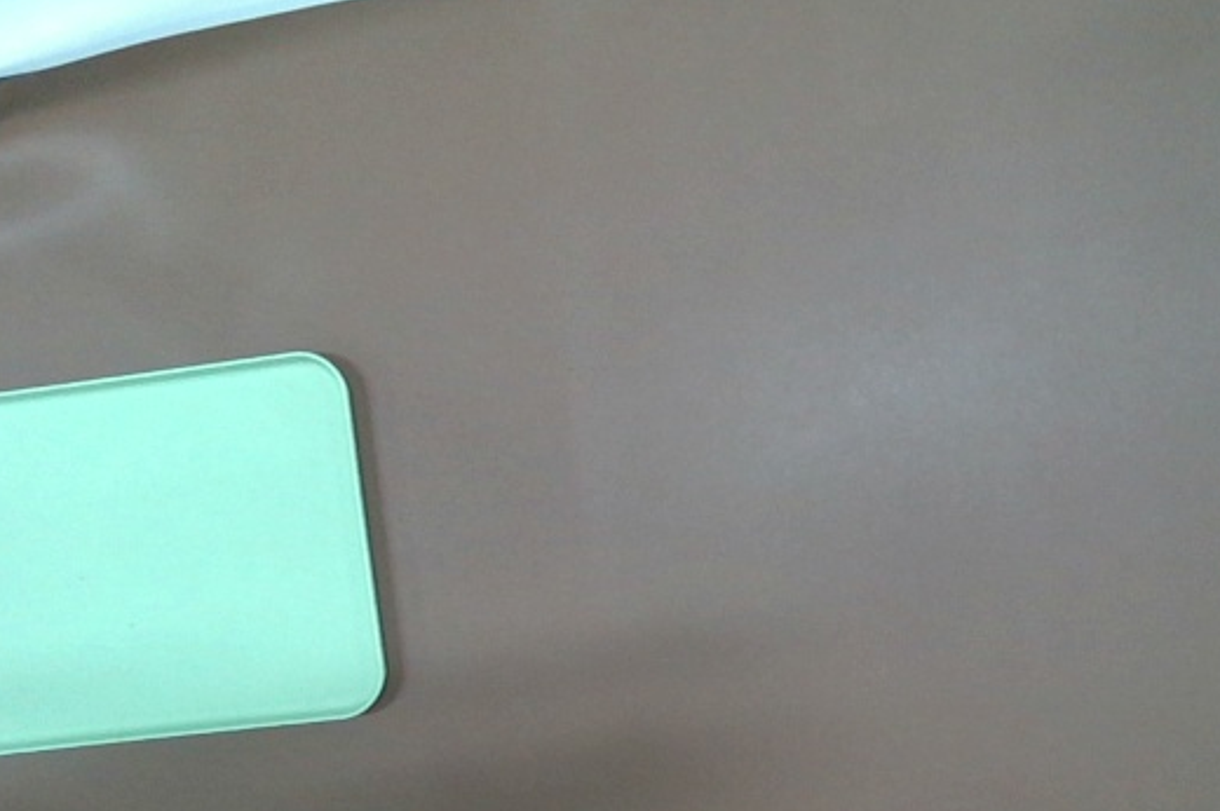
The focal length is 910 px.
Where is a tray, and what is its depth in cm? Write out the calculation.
Position in the image: (153, 537)
Edges: (125, 378), (163, 735)
Size in the image = sqrt((163 - 125)^2 + (735 - 378)^2) = 359 px
Real size: about 26.4 cm
Depth = focal length * real size / size in the image = 910 * 26.4 / 359 = 66.9 cm
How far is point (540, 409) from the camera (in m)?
0.64
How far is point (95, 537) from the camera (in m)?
0.66
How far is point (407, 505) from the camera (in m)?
0.65
